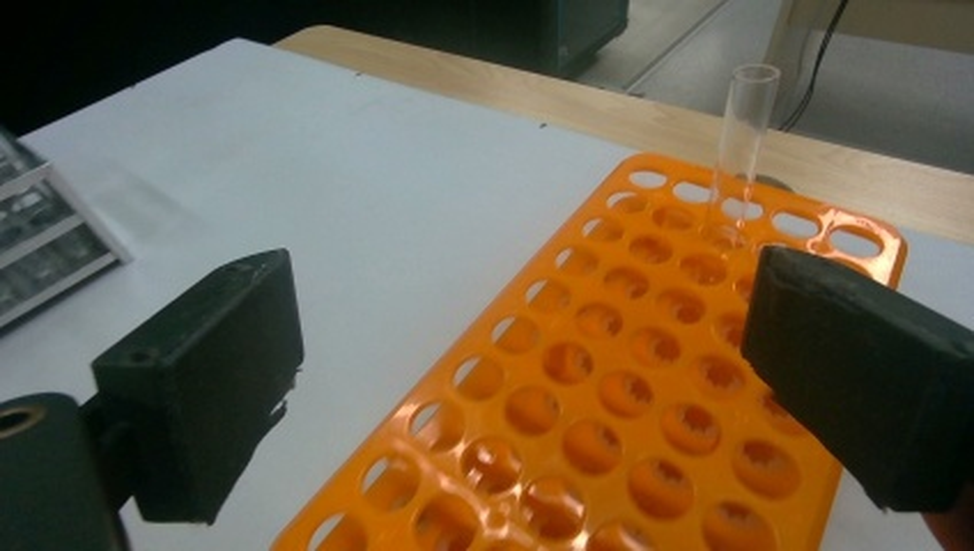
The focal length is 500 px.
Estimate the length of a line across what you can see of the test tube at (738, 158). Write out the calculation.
Actual size ≈ 7.2 cm
Edges: (721, 244), (758, 64)
Apparent size = √((758 − 721)² + (244 − 64)²) = 184 px
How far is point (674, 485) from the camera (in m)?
0.15
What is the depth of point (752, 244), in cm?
20.6
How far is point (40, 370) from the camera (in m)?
0.26
